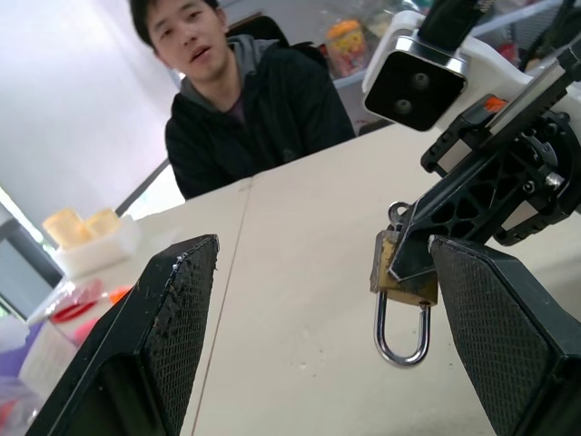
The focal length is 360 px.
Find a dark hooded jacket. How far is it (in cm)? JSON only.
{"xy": [295, 115], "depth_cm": 88.2}
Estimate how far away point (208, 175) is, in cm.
89.2
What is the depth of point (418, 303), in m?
0.119
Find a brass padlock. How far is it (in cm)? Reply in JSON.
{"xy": [418, 291], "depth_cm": 11.5}
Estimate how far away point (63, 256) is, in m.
0.611
